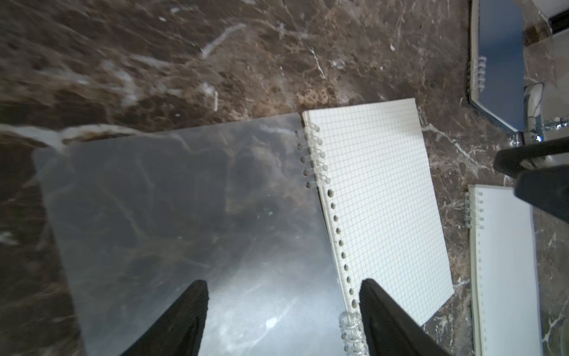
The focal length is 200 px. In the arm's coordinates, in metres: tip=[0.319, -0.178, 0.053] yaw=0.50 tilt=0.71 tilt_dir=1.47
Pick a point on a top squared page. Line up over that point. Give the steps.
Top squared page: pixel (386, 210)
Going straight down, the gripper lands at: (253, 262)
Offset right in the image ≈ 0.130 m
Offset up in the image ≈ 0.030 m
Image right, in the arm's axes = (cos(yaw), sin(yaw)) = (cos(0.50), sin(0.50)) = (0.878, 0.479)
Image up, in the arm's axes = (-sin(yaw), cos(yaw)) = (-0.479, 0.878)
Move = offset right × image right + offset up × image up = 0.130 × (0.878, 0.479) + 0.030 × (-0.479, 0.878) = (0.100, 0.089) m
Target = tip + move = (0.319, -0.178) + (0.100, 0.089) = (0.419, -0.089) m
Distance to move = √(0.100² + 0.089²) = 0.134 m
Lined up already (within 0.02 m)? 0.134 ≥ 0.02, so no
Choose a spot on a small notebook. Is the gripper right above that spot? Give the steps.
Small notebook: pixel (498, 215)
Going straight down, the gripper lands at: (253, 262)
Offset right in the image ≈ 0.346 m
Offset up in the image ≈ 0.017 m
Image right, in the arm's axes = (cos(yaw), sin(yaw)) = (cos(0.50), sin(0.50)) = (0.878, 0.479)
Image up, in the arm's axes = (-sin(yaw), cos(yaw)) = (-0.479, 0.878)
Move = offset right × image right + offset up × image up = 0.346 × (0.878, 0.479) + 0.017 × (-0.479, 0.878) = (0.296, 0.181) m
Target = tip + move = (0.319, -0.178) + (0.296, 0.181) = (0.615, 0.003) m
Distance to move = √(0.296² + 0.181²) = 0.347 m
Lined up (within 0.02 m)? 0.347 ≥ 0.02, so no
